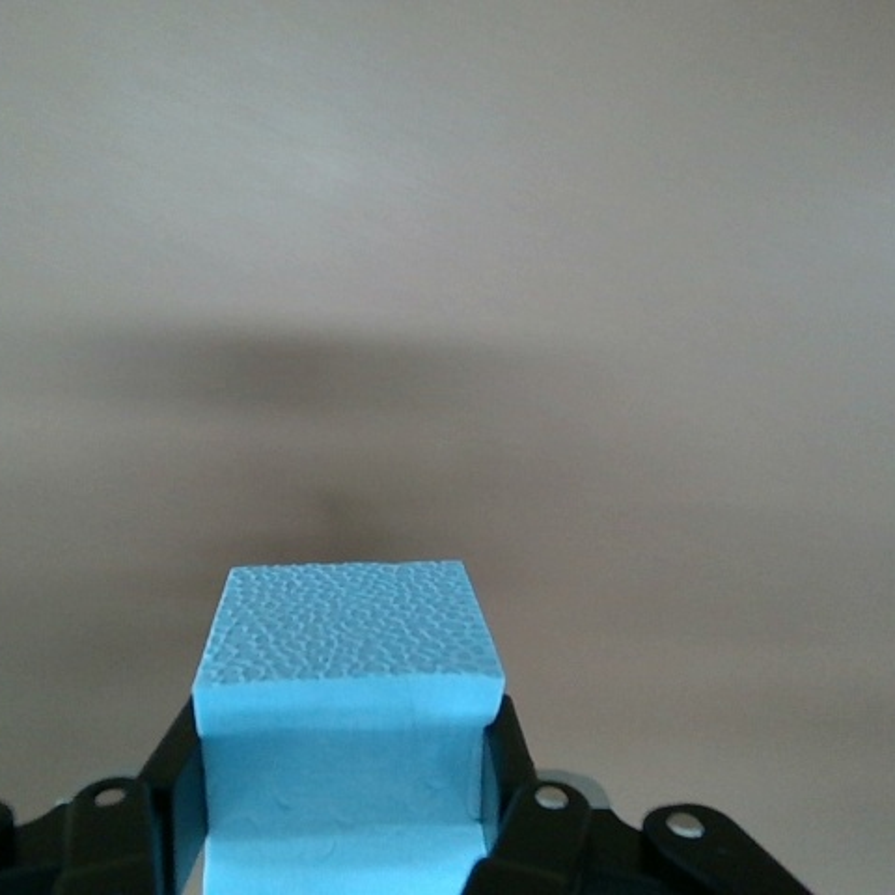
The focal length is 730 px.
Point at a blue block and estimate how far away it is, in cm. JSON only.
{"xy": [349, 681], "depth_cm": 13.8}
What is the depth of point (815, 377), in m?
0.344
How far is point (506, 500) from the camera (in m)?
0.339
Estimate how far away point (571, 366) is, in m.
0.325
